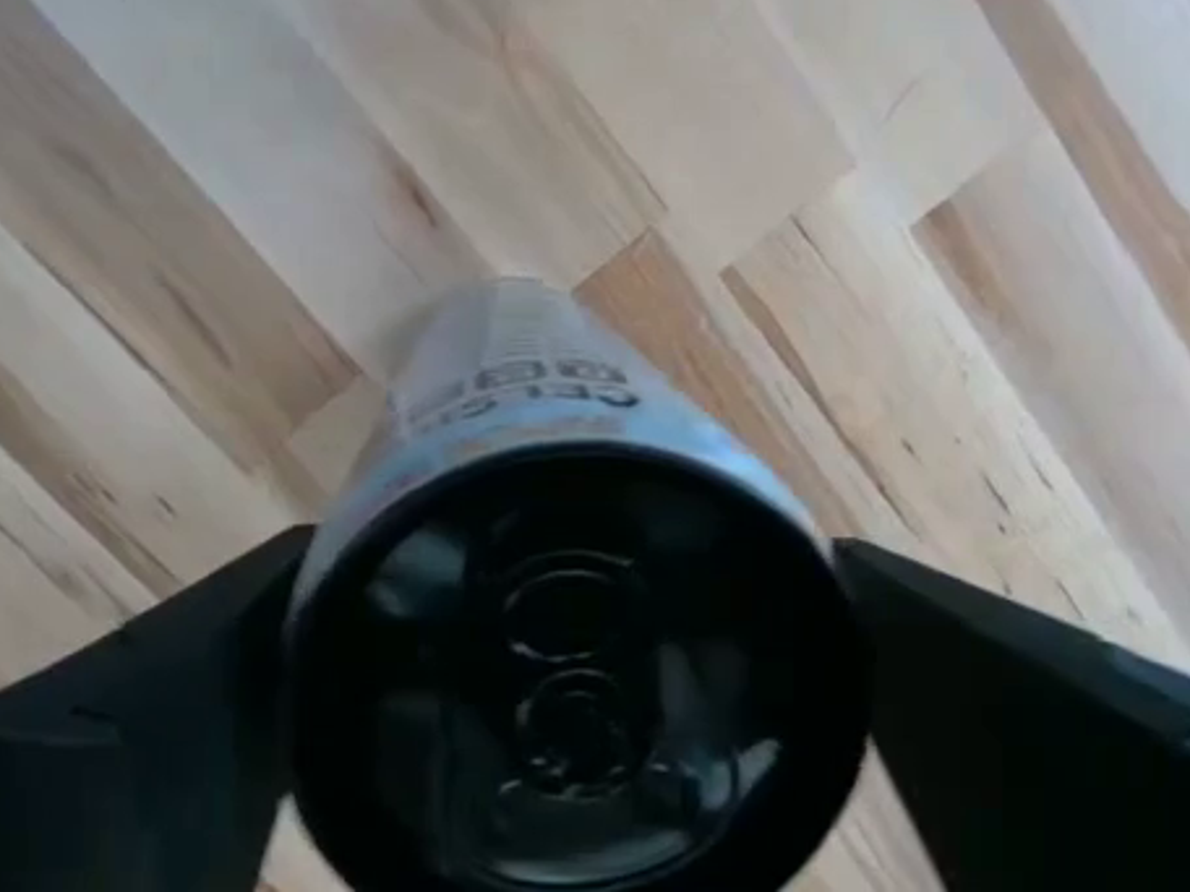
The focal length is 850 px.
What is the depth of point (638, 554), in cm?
7.5
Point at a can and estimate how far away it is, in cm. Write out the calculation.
Location: (580, 655)
Edges: (296, 585), (836, 585)
Size in the image = 836 - 296 = 540 px
Actual size ≈ 4.9 cm
Depth = focal length · actual size / size in the image = 850 · 4.9 / 540 = 7.7 cm
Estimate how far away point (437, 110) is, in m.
0.211
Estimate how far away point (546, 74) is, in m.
0.210
